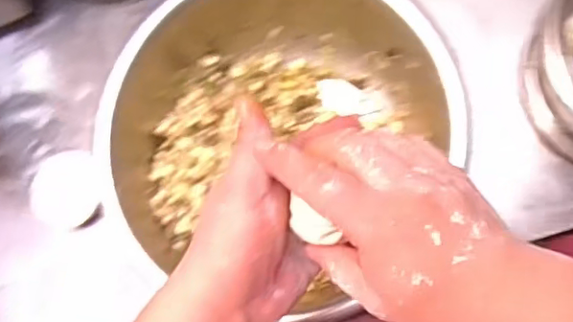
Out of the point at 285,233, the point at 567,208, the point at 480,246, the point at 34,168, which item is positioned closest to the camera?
the point at 480,246

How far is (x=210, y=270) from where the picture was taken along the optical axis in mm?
297

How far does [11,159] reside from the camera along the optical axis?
0.661 m

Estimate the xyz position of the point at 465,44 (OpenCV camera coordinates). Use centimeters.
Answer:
(17.8, -11.4, 56.9)

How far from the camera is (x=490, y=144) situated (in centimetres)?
55.8

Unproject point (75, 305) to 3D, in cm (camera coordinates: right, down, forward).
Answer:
(-23.4, 16.2, 64.4)

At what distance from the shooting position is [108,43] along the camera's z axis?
0.671m

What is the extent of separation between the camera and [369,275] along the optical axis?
0.900ft

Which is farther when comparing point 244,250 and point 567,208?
point 567,208

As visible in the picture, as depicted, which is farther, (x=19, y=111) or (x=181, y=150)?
(x=19, y=111)

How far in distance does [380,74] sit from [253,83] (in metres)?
0.131

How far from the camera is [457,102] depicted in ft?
1.536

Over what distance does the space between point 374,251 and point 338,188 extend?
0.034 m

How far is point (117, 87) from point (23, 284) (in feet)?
0.886

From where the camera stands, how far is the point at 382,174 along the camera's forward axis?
280 mm

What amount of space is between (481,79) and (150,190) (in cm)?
34.3

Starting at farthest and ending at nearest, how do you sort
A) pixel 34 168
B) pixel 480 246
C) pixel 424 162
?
pixel 34 168 > pixel 424 162 > pixel 480 246

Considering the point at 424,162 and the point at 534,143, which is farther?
the point at 534,143

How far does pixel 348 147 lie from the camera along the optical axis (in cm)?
29.4

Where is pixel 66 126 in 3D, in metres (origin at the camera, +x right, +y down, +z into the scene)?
(-0.246, -0.038, 0.672)

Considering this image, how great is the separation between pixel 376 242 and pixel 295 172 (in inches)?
2.09

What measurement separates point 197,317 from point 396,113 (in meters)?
0.340

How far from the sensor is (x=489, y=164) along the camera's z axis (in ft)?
1.821
